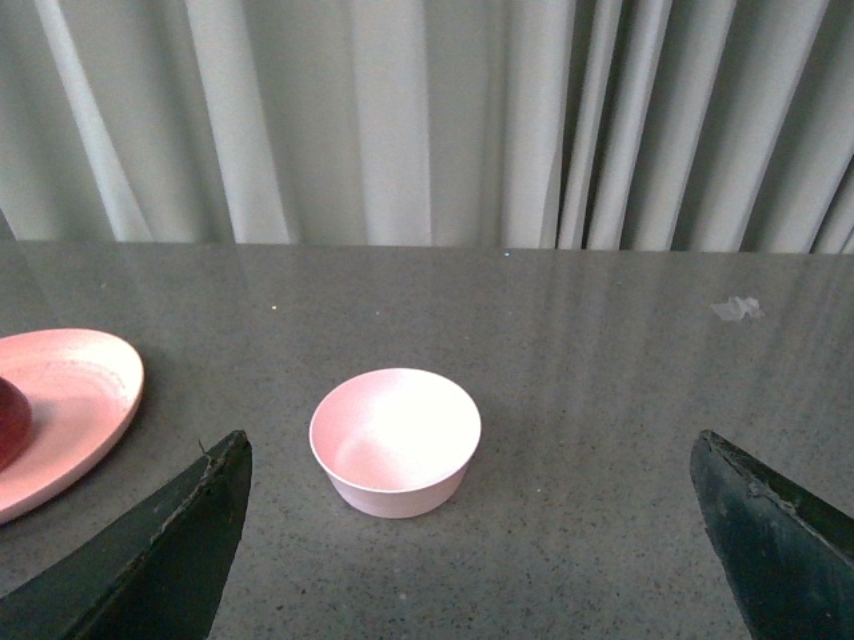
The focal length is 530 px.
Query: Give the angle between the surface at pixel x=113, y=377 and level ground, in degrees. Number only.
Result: 31
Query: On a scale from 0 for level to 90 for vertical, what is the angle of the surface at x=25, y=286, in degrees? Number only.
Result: 0
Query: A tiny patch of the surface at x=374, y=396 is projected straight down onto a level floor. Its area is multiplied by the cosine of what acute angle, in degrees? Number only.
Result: 67
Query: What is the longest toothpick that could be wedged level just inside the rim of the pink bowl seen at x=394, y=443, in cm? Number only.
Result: 11
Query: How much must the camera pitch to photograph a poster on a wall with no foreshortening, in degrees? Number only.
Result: 33
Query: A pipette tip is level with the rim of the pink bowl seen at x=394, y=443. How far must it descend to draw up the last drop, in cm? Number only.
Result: 4
